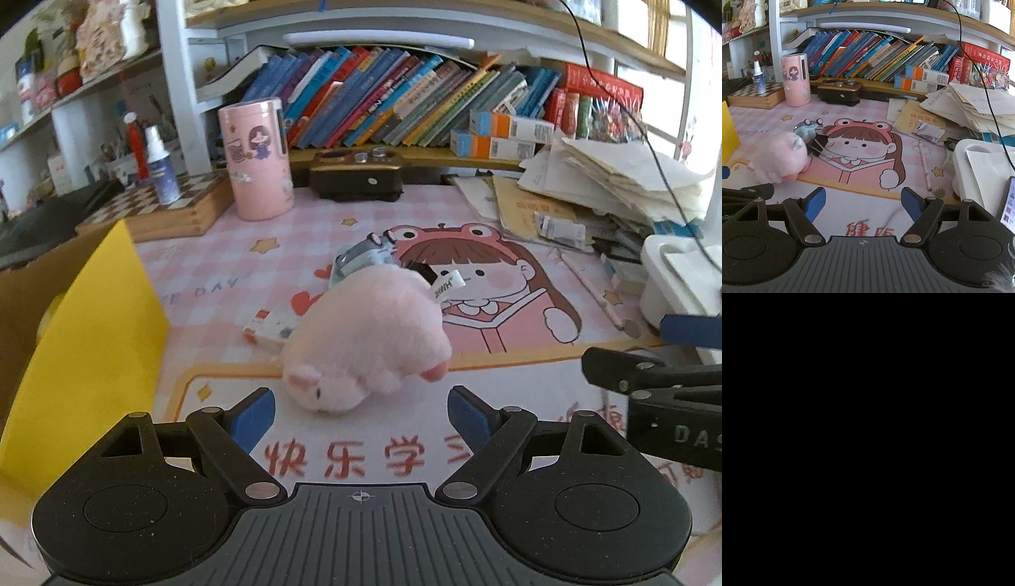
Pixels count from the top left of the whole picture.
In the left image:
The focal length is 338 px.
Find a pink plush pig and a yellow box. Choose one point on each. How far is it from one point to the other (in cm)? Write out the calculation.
Pink plush pig: at (366, 338), depth ≈ 18.7 cm
Yellow box: at (86, 343), depth ≈ 15.4 cm
Difference in the image plane ≈ 17.1 cm
Depth difference = 18.7 - 15.4 = 3.3 cm
Straight-line distance = sqrt(difference in the image plane^2 + depth difference^2) = sqrt(17.1^2 + 3.3^2) = 17.4 cm
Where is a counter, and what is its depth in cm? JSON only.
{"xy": [234, 253], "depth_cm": 38.5}
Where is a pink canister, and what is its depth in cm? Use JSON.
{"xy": [257, 160], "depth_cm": 38.8}
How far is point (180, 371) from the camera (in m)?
0.253
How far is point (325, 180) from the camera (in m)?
0.454
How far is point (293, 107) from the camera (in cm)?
51.7
